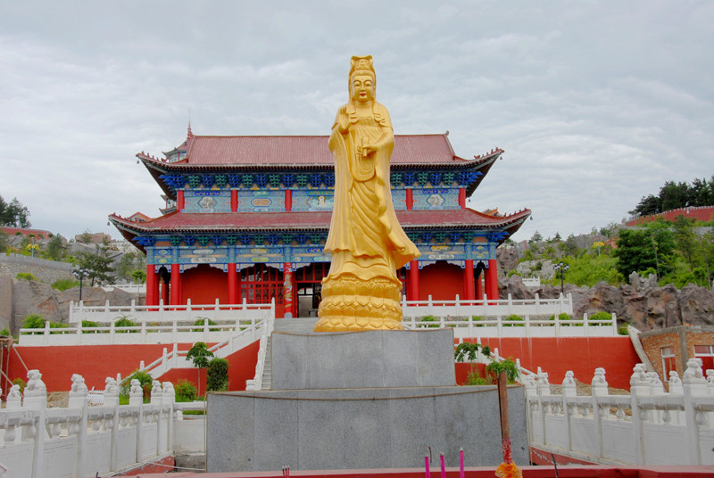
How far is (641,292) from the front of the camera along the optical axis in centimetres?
3100

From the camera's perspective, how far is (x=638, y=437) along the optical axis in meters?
7.41

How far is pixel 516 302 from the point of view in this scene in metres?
23.2

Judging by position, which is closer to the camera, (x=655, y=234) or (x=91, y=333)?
(x=91, y=333)

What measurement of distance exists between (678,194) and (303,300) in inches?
1751

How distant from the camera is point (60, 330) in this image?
1933 centimetres

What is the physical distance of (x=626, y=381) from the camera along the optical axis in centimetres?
1934

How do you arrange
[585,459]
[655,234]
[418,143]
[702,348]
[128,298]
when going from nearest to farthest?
[585,459] < [702,348] < [418,143] < [128,298] < [655,234]

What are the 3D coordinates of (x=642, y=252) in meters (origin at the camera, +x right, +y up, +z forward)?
(19.82, -0.96, 44.78)

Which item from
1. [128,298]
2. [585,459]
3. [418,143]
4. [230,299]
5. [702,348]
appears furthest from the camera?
[128,298]

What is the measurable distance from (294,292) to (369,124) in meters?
17.7

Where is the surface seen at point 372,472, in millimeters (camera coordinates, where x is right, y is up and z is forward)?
(124, -1858, 5129)

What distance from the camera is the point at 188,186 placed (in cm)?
2898

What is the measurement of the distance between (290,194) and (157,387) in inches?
724

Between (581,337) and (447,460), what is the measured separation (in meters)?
13.1

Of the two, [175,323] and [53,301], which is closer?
[175,323]

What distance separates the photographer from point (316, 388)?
8.68m

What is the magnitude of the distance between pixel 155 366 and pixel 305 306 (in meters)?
14.4

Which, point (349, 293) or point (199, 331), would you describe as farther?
point (199, 331)

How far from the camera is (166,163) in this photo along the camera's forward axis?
2777cm

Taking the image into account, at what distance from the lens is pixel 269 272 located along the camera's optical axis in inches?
1107

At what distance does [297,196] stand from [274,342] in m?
20.5

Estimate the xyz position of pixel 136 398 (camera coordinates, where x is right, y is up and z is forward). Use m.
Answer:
(-3.32, -2.39, 9.67)
